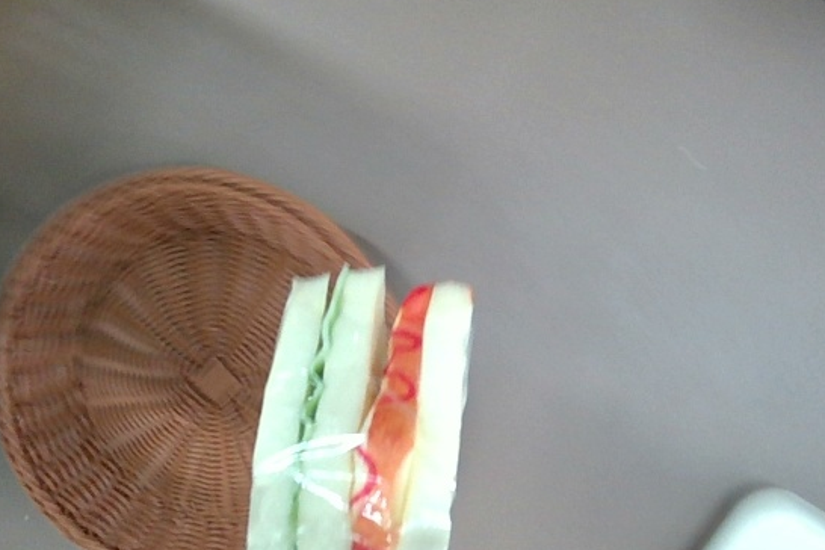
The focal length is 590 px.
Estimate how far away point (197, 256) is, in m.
0.408
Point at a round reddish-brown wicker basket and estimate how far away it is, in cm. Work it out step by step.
Position in the image: (136, 324)
Edges: (81, 548), (224, 171)
Apparent span = √((224 − 81)² + (548 − 171)²) = 403 px
Physical span ≈ 27.6 cm
Depth = focal length × physical span ÷ apparent span = 590 × 27.6 ÷ 403 = 40.4 cm
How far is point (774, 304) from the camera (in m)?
0.413
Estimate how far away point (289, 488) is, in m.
0.116
